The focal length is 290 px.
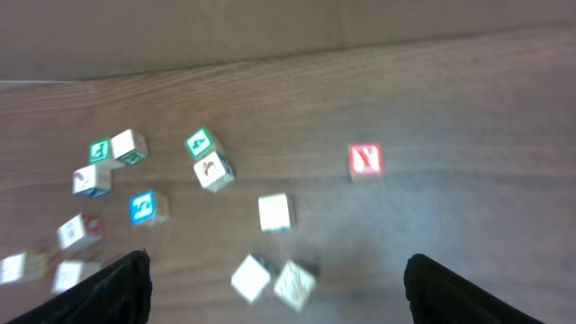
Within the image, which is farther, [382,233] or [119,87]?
[119,87]

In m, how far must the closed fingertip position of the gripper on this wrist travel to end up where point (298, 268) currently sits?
0.19

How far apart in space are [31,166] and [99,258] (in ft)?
0.68

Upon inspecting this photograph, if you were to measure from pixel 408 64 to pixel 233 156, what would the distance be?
0.23 metres

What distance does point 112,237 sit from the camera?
14.39 inches

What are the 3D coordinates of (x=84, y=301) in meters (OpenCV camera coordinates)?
(-0.045, 0.031, 0.064)

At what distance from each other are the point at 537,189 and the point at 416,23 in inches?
8.00

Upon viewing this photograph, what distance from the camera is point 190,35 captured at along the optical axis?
14.15 inches

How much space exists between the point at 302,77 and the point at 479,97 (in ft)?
0.64

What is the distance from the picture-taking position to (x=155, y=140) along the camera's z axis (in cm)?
39.4

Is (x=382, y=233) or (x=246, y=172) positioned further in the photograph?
(x=246, y=172)

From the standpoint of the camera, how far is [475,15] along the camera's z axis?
11.89 inches

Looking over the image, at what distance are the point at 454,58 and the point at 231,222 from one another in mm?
309

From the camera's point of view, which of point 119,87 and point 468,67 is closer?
point 468,67

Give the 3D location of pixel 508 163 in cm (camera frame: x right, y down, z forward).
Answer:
(21.4, 0.3, 27.7)

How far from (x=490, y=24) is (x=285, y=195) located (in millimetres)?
288

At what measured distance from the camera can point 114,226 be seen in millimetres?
370

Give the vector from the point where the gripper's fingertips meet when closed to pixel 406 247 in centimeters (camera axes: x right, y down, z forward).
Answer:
(11.6, 4.8, 18.3)

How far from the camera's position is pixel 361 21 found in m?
0.32

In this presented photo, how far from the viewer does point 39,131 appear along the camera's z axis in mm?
460

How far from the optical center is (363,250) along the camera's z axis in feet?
0.94

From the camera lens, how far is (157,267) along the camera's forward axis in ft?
1.11

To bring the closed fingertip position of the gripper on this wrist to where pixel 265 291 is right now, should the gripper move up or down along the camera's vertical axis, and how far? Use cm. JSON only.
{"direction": "down", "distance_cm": 10.0}

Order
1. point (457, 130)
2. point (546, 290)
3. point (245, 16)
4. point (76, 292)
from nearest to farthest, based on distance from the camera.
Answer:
point (76, 292) → point (546, 290) → point (457, 130) → point (245, 16)

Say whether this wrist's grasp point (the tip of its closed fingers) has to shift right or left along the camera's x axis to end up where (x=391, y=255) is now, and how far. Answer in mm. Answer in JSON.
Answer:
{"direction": "right", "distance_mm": 101}

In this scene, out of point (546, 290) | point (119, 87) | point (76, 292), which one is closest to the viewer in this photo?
point (76, 292)

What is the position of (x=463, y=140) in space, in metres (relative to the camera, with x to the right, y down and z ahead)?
(0.179, -0.020, 0.293)
